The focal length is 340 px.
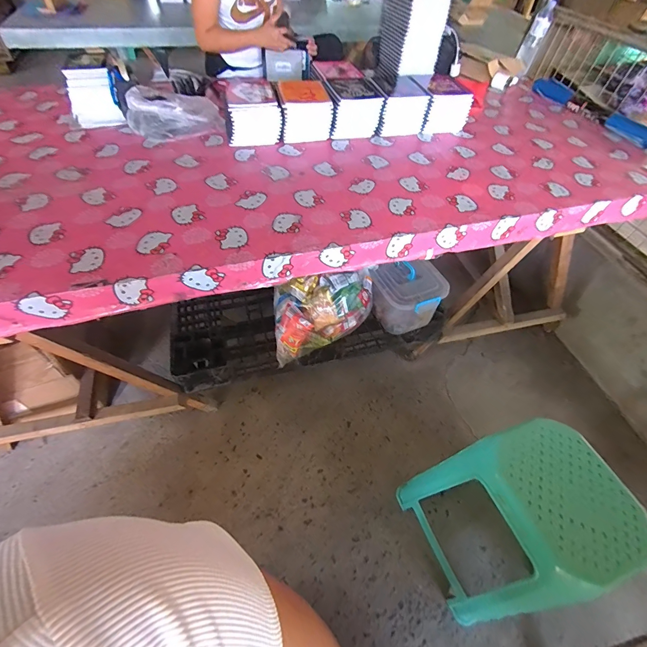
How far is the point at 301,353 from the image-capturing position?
1.230 metres

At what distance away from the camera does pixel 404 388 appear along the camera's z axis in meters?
1.626

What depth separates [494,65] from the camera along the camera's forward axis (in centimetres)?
149.7

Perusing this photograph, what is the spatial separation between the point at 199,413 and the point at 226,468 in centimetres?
25.7

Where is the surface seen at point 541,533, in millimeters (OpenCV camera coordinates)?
(454, 437, 710)

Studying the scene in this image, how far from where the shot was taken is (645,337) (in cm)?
144.7

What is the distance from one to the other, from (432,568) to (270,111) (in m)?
1.576

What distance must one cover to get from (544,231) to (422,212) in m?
0.404

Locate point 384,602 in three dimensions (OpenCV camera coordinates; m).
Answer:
(0.195, 0.892, 1.092)

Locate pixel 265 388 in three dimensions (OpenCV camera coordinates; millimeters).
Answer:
(-264, 299, 1559)

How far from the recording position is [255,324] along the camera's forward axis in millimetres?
1347

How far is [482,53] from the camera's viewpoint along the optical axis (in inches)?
60.14

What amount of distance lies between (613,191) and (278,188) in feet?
3.342

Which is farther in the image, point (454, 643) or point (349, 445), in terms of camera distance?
point (349, 445)

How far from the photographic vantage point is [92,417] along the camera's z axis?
1197 millimetres

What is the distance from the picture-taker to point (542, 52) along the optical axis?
165.6 cm

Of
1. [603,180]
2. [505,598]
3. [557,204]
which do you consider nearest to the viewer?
[505,598]

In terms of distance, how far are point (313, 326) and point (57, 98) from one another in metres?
1.325

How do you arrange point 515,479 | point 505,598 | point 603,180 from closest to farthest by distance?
1. point 515,479
2. point 505,598
3. point 603,180

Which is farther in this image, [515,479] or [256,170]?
[256,170]

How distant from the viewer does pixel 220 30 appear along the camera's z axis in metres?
1.361

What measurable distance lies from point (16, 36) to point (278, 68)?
151.9 centimetres
